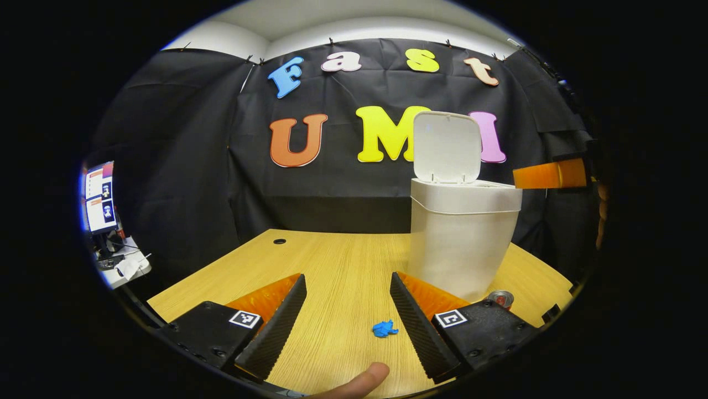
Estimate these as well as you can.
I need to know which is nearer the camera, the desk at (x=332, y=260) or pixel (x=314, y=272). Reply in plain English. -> Pixel (x=314, y=272) is nearer.
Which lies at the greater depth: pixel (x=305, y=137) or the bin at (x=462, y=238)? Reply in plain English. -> I'd go with pixel (x=305, y=137).
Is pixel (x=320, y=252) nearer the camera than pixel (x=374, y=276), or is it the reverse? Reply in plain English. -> Pretty sure it's pixel (x=374, y=276).
